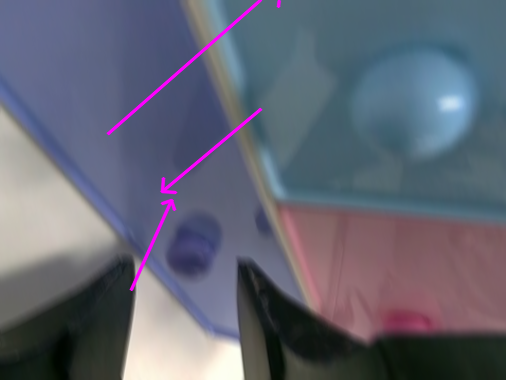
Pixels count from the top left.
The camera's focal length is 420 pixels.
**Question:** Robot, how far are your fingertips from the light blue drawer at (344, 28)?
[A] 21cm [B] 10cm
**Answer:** B

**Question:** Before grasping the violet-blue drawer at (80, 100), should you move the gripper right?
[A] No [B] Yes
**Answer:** A

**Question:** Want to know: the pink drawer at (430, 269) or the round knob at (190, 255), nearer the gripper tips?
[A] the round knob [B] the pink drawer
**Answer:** A

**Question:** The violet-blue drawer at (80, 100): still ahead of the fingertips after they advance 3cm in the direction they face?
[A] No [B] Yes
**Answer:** A

